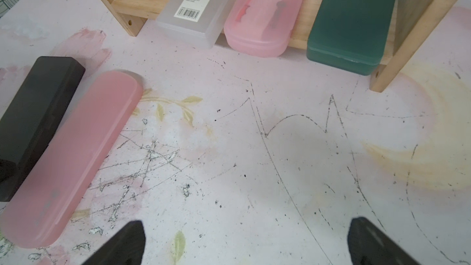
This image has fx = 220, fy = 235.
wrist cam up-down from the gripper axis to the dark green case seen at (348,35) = 5.0 cm up.
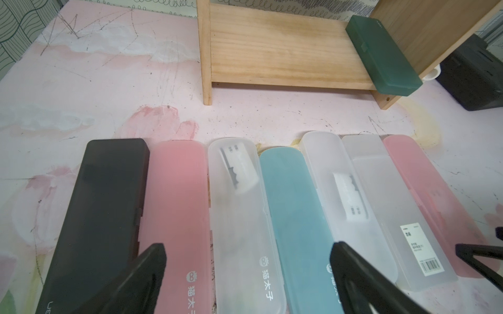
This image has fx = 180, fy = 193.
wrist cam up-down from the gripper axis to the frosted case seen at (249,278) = 11.5 cm down.
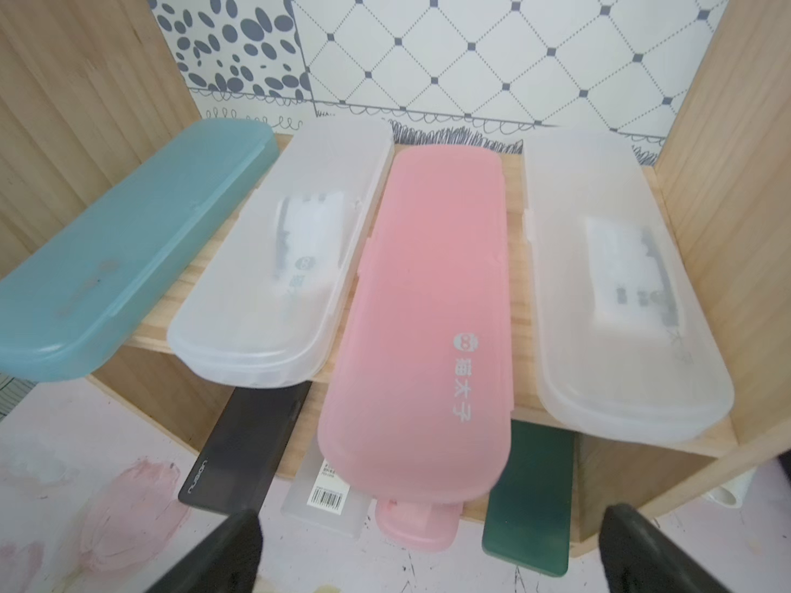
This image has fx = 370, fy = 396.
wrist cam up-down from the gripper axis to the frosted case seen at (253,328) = 0.8 cm up.
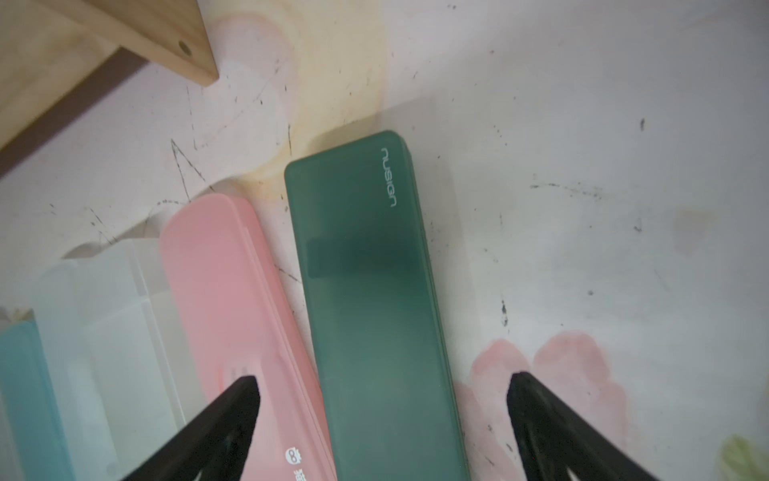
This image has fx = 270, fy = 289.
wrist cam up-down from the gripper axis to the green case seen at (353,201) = 3.9 cm up.
